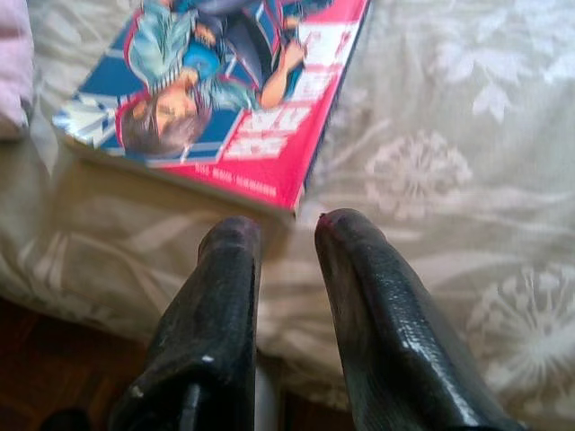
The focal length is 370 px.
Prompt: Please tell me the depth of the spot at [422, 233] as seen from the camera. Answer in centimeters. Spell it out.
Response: Twenty centimetres.

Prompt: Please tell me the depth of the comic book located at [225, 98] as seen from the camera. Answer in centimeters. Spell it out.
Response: Twenty-three centimetres.

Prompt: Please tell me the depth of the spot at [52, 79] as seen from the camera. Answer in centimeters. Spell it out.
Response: Twenty-four centimetres.

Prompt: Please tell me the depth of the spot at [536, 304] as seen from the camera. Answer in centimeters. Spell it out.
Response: Nineteen centimetres.

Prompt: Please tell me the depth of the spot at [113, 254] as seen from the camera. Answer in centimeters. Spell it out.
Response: Twenty-two centimetres.

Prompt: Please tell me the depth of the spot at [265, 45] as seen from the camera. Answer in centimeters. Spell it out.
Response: Twenty-five centimetres.

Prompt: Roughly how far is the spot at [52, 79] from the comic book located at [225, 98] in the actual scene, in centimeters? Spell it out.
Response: Twelve centimetres.

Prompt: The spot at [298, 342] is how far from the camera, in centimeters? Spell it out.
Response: Twenty centimetres.

